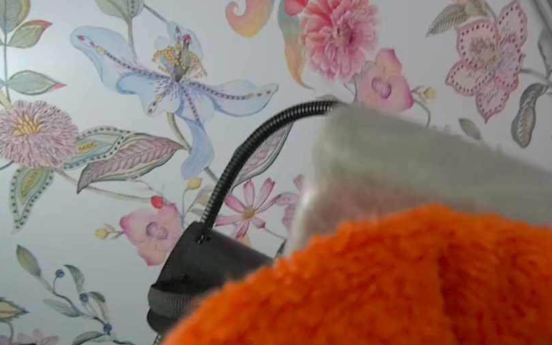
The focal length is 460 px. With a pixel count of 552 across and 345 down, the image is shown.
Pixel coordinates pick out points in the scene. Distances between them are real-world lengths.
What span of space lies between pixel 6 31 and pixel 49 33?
0.05m

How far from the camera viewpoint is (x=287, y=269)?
0.07 meters

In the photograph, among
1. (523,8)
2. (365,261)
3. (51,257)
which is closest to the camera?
(365,261)

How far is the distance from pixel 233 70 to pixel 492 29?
41.2cm

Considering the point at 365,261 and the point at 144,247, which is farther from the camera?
the point at 144,247

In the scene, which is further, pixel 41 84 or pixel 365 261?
pixel 41 84

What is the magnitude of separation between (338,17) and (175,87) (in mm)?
255

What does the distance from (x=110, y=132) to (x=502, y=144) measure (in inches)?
24.27

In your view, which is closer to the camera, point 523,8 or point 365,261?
point 365,261

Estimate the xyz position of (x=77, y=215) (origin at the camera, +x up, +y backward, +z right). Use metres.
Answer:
(-0.062, -0.768, -0.275)

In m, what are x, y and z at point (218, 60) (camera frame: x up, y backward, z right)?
(0.151, -0.711, -0.072)

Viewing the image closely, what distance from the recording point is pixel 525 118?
0.71 metres

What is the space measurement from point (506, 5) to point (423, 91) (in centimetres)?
18.7

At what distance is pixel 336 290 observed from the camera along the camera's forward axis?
0.06 metres

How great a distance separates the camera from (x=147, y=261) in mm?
784

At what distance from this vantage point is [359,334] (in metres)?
0.06

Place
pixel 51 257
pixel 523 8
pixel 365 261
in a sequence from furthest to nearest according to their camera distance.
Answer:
pixel 51 257 > pixel 523 8 > pixel 365 261

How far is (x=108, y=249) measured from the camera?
78.0cm

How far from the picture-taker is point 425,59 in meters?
0.70

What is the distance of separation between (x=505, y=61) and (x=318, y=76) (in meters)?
0.31

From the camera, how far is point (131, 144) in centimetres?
74.2

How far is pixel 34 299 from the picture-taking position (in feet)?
2.62

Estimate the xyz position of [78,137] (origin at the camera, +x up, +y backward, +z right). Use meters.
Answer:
(0.044, -0.742, -0.263)
